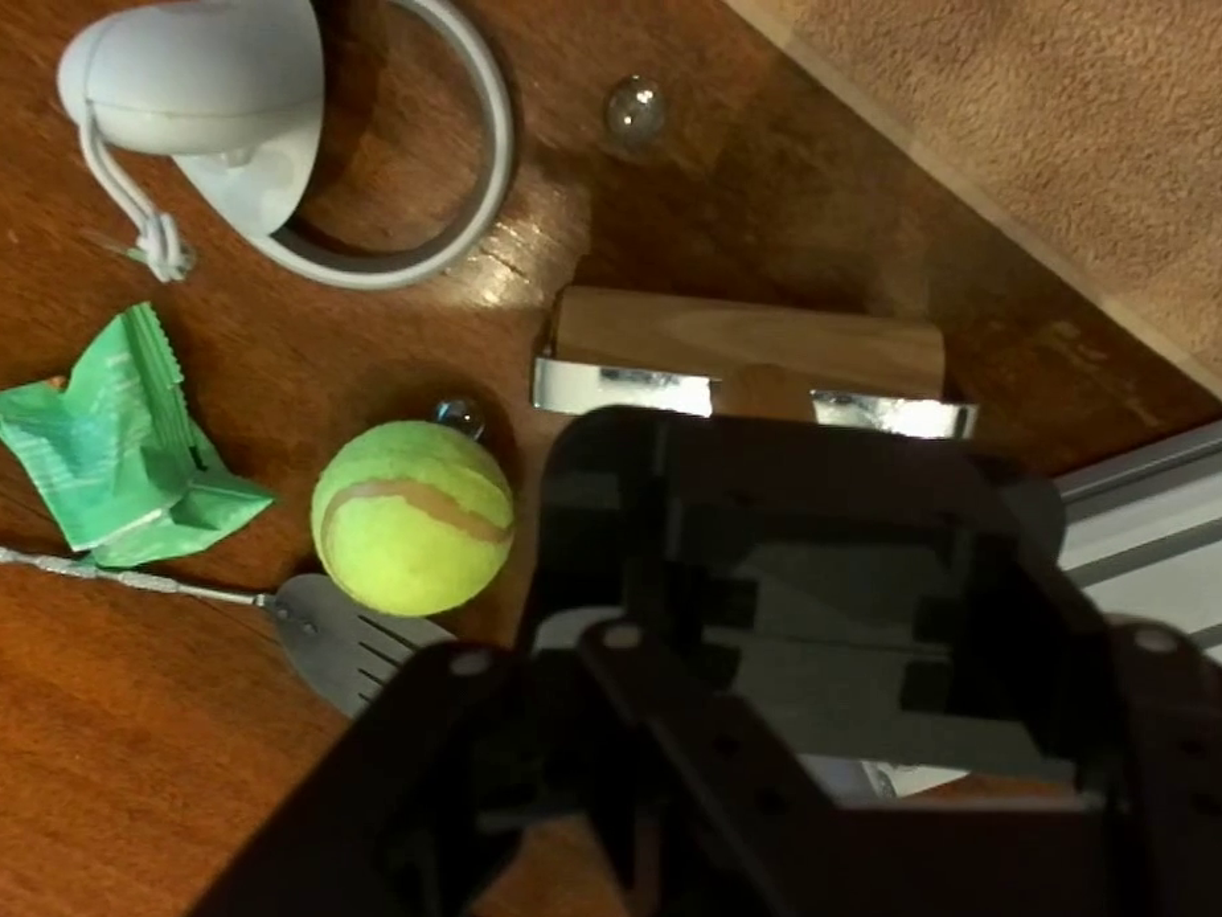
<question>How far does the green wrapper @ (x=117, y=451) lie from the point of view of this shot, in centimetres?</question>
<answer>29.2 cm</answer>
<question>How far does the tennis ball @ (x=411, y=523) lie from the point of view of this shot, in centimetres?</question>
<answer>28.9 cm</answer>
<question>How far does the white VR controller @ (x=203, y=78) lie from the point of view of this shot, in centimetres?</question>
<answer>20.2 cm</answer>
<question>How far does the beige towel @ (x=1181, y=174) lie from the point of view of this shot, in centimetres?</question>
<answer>32.4 cm</answer>
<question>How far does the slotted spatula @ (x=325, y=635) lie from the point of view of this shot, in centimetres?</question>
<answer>35.1 cm</answer>
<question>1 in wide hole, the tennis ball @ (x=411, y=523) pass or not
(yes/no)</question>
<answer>No</answer>
